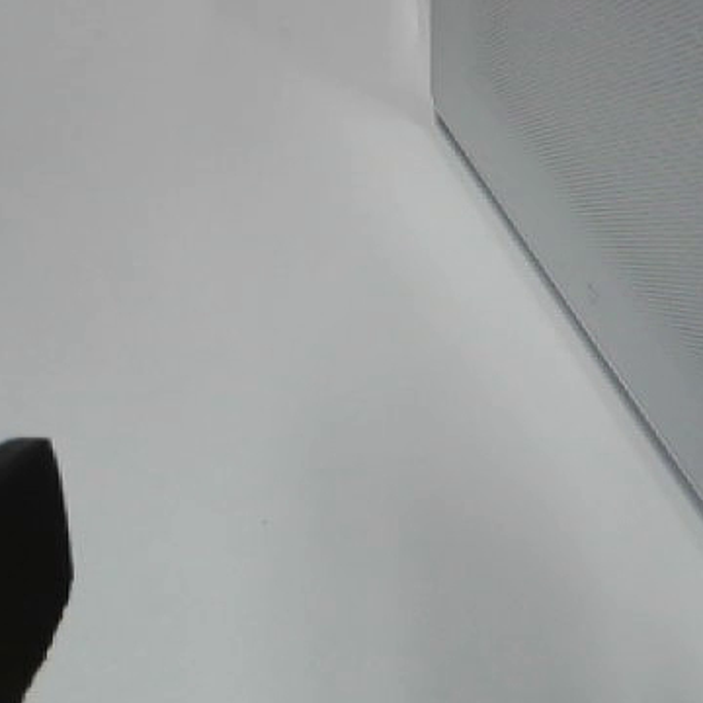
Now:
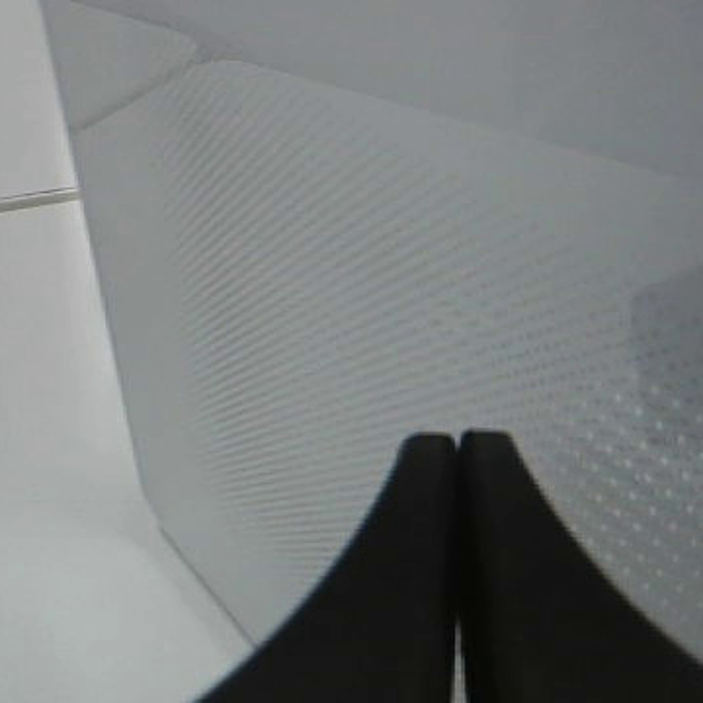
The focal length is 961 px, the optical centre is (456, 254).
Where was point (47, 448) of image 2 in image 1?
[374, 66]
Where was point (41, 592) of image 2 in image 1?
[367, 137]
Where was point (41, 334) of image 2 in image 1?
[375, 1]
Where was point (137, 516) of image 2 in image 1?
[422, 112]
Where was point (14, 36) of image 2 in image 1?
out of view
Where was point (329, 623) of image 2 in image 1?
on the gripper
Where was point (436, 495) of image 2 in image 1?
on the gripper
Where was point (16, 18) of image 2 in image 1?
out of view
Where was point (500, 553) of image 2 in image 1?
on the gripper
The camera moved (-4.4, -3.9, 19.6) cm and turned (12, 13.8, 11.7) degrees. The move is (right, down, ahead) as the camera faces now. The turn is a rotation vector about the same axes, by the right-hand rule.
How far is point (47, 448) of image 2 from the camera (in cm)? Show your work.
In image 1: (374, 66)
Lens distortion: small
With the camera's turn undone = (374, 66) rotated by (-12, -13.8, -11.7) degrees = (118, 310)
Disparity in y = 310 - 448 = -138 px
Pixels from centre = 310 - 254 = 56 px
Depth = (focal length * move down - pixels from centre * move ahead) / disparity = (961 * (-3.9) - 56 * 19.6) / (-138) = (-3747.9 - 1097.6) / (-138) = -4845.5 / (-138) = 35.1 cm
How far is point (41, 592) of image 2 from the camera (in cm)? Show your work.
In image 1: (367, 137)
Lens distortion: small
With the camera's turn undone = (367, 137) rotated by (-12, -13.8, -11.7) degrees = (122, 384)
Disparity in y = 384 - 592 = -208 px
Pixels from centre = 384 - 254 = 130 px
Depth = (focal length * move down - pixels from centre * move ahead) / disparity = (961 * (-3.9) - 130 * 19.6) / (-208) = (-3747.9 - 2548) / (-208) = -6295.9 / (-208) = 30.3 cm
